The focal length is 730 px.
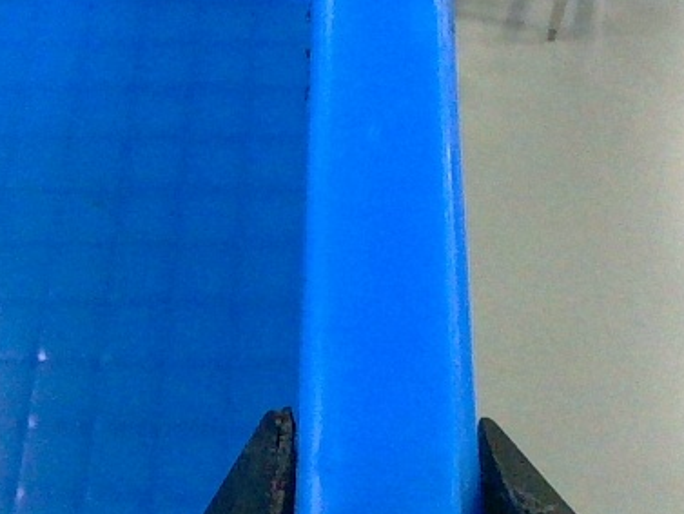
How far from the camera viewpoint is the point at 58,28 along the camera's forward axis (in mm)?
273

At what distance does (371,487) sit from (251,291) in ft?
0.540

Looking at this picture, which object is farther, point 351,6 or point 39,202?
point 39,202

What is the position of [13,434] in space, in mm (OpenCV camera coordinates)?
(-102, 56, 219)

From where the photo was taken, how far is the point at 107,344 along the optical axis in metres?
0.230

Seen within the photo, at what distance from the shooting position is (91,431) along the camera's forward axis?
8.67 inches

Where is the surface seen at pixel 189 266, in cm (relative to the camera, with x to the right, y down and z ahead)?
(-5.0, 0.3, 23.6)

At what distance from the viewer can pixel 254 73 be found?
0.864 ft

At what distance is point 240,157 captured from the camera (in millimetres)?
253

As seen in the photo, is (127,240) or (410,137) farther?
(127,240)

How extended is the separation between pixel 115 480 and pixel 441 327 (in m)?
0.170

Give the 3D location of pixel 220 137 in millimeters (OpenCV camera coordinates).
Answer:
(-44, -43, 256)

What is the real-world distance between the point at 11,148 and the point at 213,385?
0.385 ft

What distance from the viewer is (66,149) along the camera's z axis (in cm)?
25.6

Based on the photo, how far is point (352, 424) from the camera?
2.95 inches

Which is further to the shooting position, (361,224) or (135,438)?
(135,438)

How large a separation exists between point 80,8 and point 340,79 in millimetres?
226

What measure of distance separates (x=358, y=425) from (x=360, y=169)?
0.095 feet

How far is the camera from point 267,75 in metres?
0.263

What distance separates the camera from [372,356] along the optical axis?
0.077m

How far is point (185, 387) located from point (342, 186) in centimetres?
15.9
